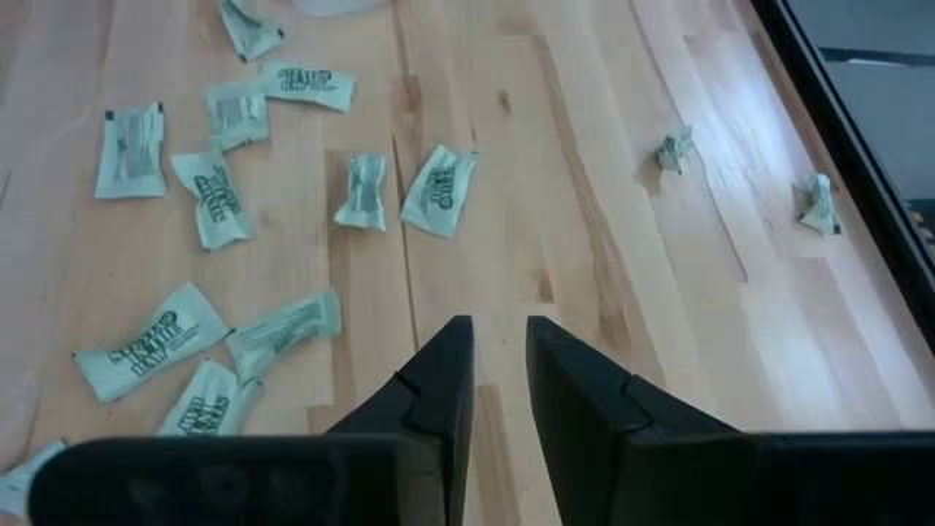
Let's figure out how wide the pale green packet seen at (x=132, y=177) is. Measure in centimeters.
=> The real width of the pale green packet seen at (x=132, y=177) is roughly 3.2 cm.
